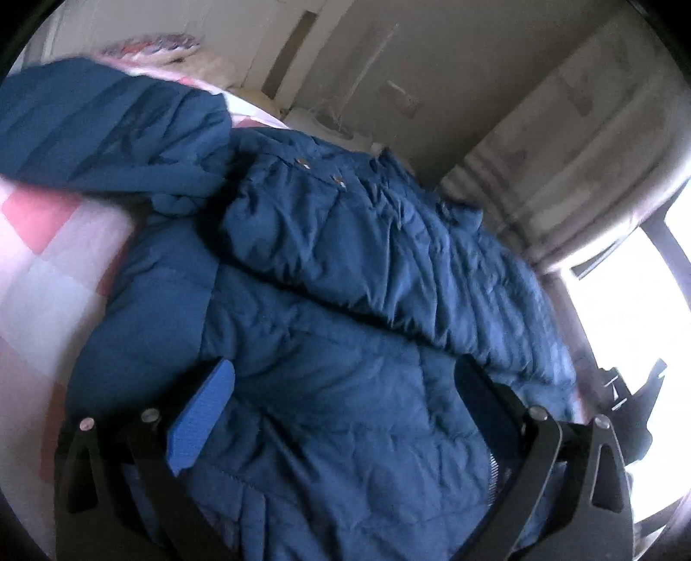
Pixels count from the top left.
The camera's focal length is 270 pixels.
Question: Distance from the spot at pixel (389, 398) to the dark blue quilted jacket @ (346, 432)?
Answer: approx. 4 centimetres

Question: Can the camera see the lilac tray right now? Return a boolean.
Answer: false

Question: In this picture, how far from the camera is the spot at pixel (445, 366)?
Answer: approx. 17 centimetres

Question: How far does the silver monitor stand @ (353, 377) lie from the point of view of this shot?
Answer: not in frame

